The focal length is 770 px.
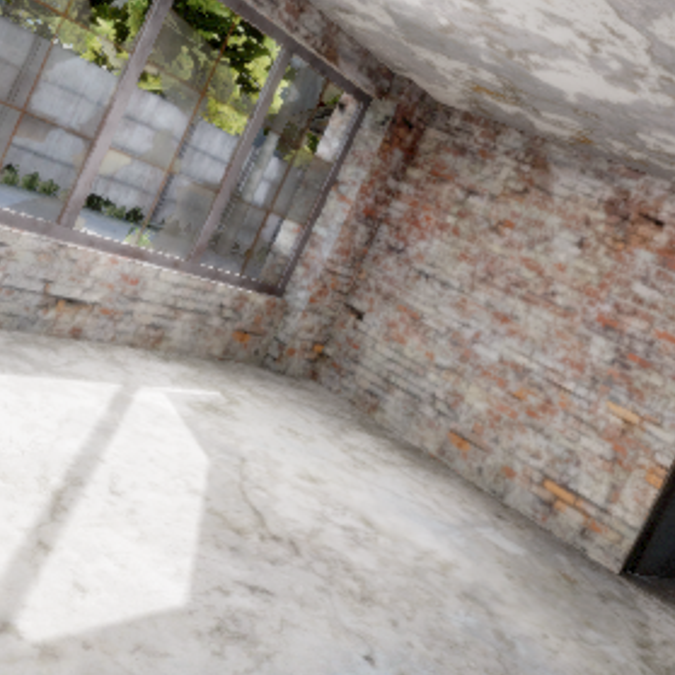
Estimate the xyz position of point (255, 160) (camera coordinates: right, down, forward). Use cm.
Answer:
(-258, -583, 2525)

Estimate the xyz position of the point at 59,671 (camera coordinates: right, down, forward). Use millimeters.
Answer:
(-889, 1076, 2681)

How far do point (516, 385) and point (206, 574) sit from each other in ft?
13.5

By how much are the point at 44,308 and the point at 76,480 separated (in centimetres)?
219

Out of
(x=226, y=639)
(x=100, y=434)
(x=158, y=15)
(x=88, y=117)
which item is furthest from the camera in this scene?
(x=88, y=117)

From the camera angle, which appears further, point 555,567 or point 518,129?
point 518,129

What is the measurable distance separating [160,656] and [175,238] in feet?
73.9

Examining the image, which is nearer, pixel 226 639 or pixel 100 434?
pixel 226 639

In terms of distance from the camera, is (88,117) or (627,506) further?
(88,117)

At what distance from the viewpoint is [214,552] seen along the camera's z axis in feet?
12.7

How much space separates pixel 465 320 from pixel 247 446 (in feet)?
9.22

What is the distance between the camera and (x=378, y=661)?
3.55 m

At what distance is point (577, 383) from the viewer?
6.73 m

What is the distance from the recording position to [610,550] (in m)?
6.43

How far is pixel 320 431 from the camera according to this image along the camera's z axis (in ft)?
21.7

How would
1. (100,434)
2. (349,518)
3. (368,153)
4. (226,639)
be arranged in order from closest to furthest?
(226,639) → (100,434) → (349,518) → (368,153)

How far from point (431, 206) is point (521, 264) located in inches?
46.1

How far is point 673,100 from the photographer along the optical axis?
4.44 metres

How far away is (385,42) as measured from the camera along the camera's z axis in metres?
6.40

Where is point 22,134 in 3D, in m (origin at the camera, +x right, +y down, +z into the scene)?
(-8.11, -5.38, 20.69)

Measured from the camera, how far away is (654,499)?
20.6 ft

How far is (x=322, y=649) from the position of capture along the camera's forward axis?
3.46m

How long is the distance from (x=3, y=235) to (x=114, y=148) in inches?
739
